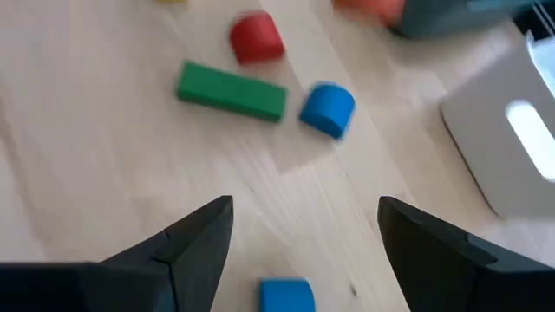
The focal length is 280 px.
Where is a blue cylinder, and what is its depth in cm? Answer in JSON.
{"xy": [329, 107], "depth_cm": 20.0}
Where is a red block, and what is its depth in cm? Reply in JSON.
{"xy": [256, 37], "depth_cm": 20.1}
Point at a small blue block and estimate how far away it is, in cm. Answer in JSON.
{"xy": [286, 297], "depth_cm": 15.7}
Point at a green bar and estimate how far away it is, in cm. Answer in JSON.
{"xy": [231, 90], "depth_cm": 19.0}
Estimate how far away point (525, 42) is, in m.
0.183
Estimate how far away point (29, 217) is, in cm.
15.0
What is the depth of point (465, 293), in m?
0.062
